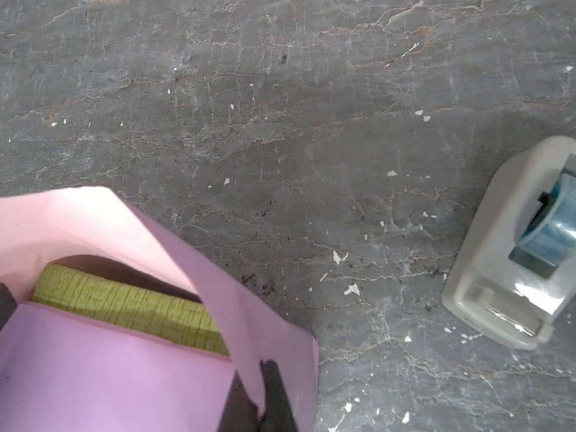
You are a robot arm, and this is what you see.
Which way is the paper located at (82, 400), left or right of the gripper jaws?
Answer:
Left.
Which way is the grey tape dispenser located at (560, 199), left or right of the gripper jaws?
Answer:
Right.
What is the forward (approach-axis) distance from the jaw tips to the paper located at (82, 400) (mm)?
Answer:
20 mm.
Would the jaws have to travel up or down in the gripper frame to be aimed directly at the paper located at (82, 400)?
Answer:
Down.
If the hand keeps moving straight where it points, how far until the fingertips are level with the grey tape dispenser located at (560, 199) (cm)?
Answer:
9.2 cm.
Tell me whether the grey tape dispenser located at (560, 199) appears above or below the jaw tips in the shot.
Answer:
Above.
